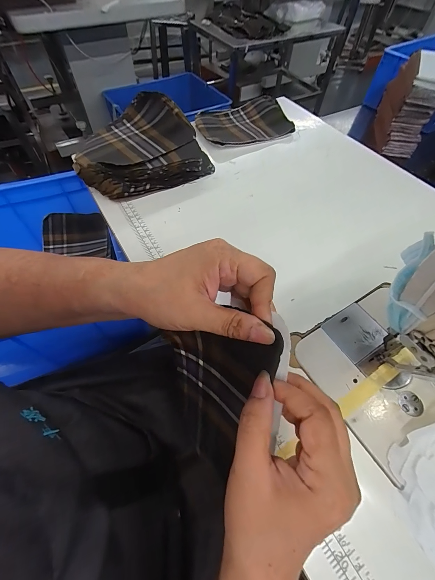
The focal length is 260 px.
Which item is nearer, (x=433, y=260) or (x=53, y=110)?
(x=433, y=260)

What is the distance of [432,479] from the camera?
230 millimetres

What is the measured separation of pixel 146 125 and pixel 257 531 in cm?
58.2

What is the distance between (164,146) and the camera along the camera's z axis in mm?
455

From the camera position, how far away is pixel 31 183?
0.550m

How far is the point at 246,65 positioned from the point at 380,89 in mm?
1511

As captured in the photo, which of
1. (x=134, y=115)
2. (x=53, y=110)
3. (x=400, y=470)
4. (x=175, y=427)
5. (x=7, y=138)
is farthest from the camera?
(x=53, y=110)

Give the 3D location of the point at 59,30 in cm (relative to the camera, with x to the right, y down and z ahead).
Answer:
(-65.9, -108.1, 108.1)

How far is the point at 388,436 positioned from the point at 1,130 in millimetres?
1809

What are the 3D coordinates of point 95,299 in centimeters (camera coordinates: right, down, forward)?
(-9.4, 0.8, 20.0)

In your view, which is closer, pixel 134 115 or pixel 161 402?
pixel 161 402

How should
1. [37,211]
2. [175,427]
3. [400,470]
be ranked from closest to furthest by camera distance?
[400,470] < [175,427] < [37,211]

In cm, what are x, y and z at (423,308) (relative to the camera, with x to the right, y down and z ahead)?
(15.3, 1.3, 19.2)

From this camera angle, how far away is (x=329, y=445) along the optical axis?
0.503 feet

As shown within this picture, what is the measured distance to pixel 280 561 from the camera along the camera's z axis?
0.147 metres

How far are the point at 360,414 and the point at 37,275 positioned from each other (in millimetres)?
333

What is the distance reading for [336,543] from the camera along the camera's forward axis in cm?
21.3

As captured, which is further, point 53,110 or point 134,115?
point 53,110

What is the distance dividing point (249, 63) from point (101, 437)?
280.4cm

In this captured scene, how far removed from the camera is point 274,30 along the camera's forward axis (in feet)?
4.298

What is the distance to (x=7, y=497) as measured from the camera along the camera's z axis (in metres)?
0.148

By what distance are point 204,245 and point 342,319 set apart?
222 millimetres

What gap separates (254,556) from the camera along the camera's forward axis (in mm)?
148
